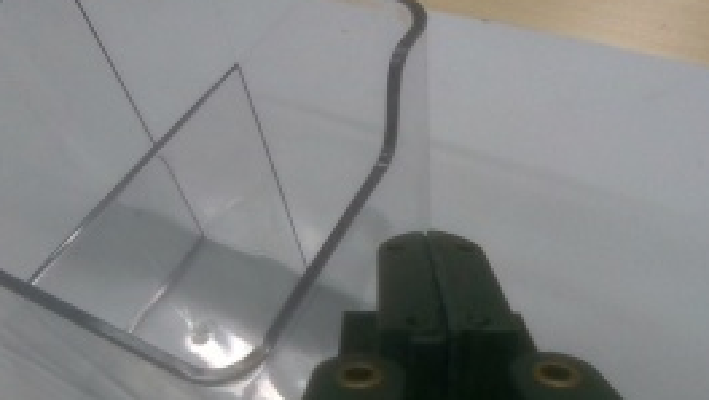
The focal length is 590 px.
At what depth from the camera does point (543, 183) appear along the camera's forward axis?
195mm

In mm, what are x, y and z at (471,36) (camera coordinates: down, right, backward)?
(-70, 50, -253)

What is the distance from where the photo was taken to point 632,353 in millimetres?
153

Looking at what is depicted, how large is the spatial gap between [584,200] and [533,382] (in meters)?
0.137

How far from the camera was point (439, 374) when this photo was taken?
74mm

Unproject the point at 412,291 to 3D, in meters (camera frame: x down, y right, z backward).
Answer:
(0.013, 0.008, -0.083)

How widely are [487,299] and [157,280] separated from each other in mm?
134

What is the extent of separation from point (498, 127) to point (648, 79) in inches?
2.49

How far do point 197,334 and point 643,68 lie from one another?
0.626 ft

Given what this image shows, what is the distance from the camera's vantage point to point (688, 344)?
152 millimetres

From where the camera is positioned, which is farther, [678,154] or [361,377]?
[678,154]

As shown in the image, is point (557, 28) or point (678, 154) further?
point (557, 28)

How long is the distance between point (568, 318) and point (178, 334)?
0.114 m

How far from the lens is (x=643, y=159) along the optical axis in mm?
196

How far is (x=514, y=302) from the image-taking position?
168 mm

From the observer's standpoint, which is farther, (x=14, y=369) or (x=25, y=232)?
(x=25, y=232)

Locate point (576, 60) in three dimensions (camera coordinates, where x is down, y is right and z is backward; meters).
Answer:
(-0.056, 0.089, -0.234)

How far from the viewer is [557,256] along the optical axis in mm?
176

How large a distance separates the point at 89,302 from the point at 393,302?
0.449 feet

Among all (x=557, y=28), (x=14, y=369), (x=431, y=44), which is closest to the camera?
(x=14, y=369)

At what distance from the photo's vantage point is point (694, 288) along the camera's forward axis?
16.3cm

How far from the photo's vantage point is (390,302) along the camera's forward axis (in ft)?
0.264

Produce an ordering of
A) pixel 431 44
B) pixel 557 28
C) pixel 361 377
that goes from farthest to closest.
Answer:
pixel 557 28, pixel 431 44, pixel 361 377
